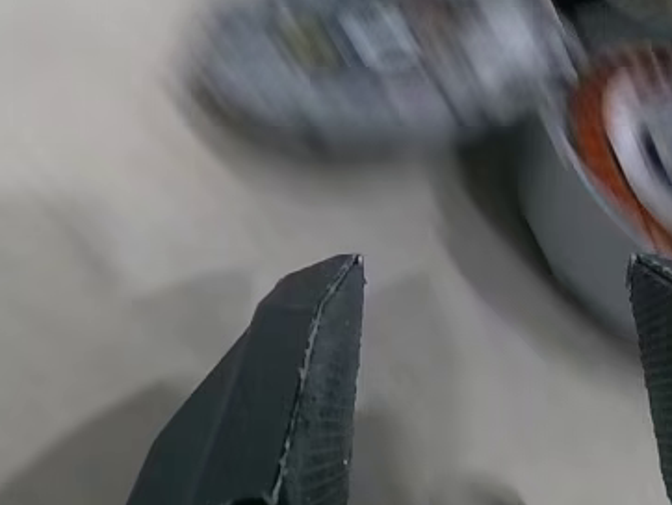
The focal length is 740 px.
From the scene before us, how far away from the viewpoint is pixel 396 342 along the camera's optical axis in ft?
0.46

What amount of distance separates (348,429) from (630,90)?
10.8cm

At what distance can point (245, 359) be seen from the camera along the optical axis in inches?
2.98

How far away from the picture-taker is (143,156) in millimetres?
160

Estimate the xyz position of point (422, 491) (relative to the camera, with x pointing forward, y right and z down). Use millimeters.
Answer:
(122, 15, 40)

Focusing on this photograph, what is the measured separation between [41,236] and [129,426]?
0.142ft

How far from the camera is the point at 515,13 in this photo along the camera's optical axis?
169 mm

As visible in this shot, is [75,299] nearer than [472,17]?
Yes

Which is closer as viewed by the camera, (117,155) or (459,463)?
(459,463)

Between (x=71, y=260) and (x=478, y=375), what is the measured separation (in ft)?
0.26

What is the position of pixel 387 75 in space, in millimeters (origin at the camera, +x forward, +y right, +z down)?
(159, 11, -39)

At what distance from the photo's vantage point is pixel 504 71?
0.512ft

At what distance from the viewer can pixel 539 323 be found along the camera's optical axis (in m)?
0.15

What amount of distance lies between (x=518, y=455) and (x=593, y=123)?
0.07 meters

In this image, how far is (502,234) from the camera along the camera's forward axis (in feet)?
0.52

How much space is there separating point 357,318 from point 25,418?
0.182 ft

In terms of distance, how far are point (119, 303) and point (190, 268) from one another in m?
0.01

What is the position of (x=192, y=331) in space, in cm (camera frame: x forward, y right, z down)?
(13.6, -2.5, 1.4)

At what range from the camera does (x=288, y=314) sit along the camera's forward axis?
3.25 inches

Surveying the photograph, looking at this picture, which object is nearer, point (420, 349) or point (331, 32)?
point (420, 349)

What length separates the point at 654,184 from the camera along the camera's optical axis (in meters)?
0.14
